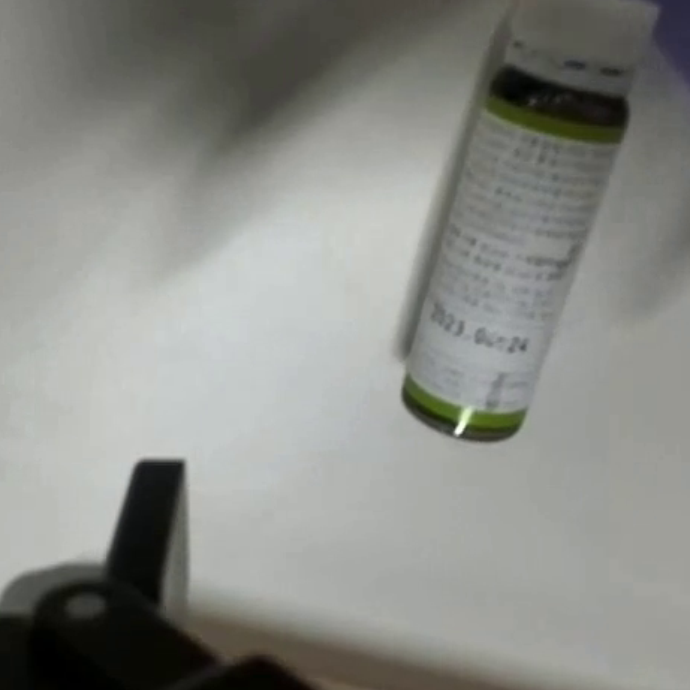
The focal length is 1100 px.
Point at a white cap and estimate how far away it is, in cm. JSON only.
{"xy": [582, 26], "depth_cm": 17.2}
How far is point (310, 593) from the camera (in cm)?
24.7
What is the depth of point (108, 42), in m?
0.192
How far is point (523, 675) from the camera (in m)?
0.257
